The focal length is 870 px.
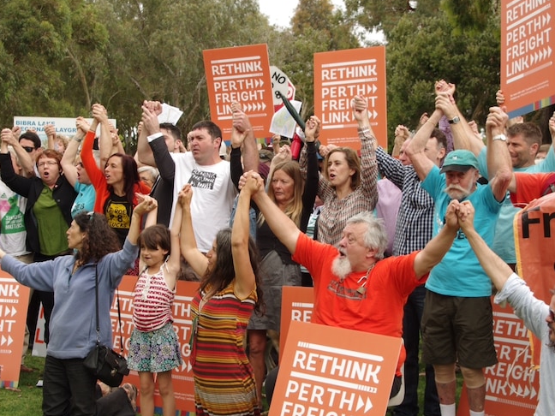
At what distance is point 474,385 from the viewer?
6.28 meters

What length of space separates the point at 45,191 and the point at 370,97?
3.63 m

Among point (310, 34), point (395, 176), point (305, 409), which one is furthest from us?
point (310, 34)

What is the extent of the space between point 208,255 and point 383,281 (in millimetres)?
1851

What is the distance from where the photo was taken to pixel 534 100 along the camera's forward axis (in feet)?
23.1

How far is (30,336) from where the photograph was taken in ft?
32.9

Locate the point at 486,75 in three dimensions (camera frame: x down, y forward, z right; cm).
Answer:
(-430, 2807, 677)

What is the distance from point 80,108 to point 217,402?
4390 centimetres

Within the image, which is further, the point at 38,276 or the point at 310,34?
the point at 310,34

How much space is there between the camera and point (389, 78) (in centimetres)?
3303

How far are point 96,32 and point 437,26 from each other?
17.4 metres

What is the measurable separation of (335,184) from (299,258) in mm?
1485

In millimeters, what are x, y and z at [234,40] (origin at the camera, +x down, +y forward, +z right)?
(-9135, 47206, -2359)

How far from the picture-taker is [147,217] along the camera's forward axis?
7059 mm

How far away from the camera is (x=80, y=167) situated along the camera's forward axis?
9.04 meters

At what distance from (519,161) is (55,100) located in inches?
1485

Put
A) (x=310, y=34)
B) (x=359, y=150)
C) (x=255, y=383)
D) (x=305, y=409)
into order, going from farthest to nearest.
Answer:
(x=310, y=34) > (x=359, y=150) > (x=255, y=383) > (x=305, y=409)

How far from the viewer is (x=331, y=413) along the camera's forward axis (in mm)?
4931

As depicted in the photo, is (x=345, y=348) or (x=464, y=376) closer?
(x=345, y=348)

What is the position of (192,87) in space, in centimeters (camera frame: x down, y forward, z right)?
(-658, 4732, -466)

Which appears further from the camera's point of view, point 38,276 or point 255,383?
point 38,276

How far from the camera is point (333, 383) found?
5005 millimetres

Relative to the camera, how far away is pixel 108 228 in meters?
7.40
